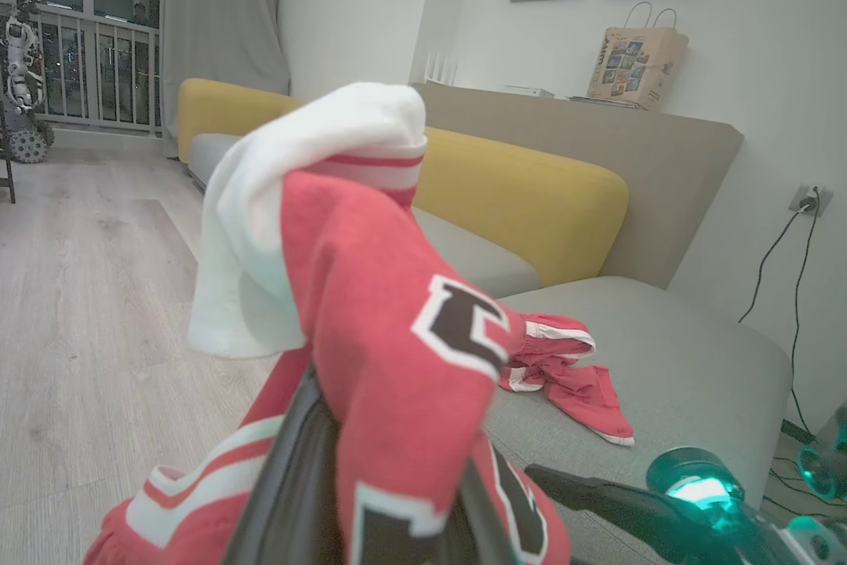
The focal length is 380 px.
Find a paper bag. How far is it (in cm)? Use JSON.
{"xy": [637, 54], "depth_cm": 140.1}
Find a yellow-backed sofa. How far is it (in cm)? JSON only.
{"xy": [507, 189], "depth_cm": 136.6}
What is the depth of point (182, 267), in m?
1.43
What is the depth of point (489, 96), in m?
1.75
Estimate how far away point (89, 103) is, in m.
2.91
